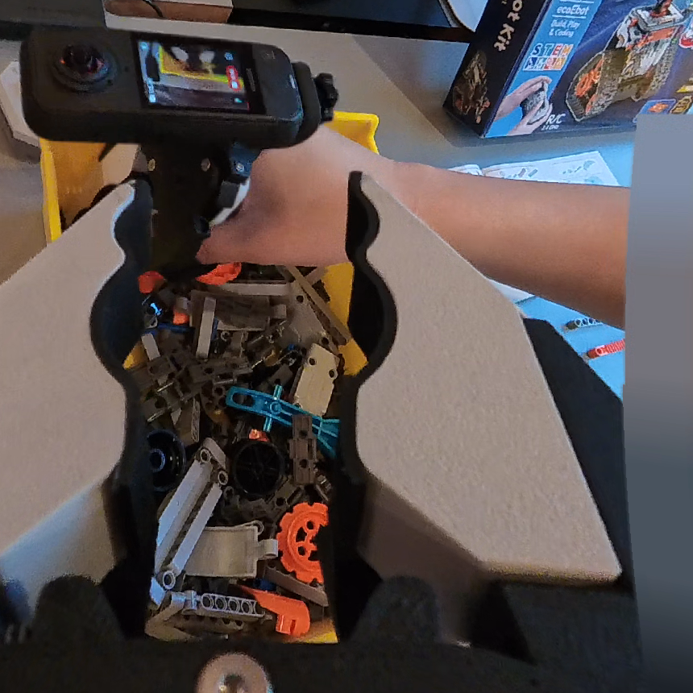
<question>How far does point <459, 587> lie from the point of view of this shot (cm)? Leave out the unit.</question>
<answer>7.1</answer>
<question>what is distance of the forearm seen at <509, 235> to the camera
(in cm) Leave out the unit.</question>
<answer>36.0</answer>
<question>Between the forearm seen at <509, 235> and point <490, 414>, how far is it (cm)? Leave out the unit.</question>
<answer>29.3</answer>
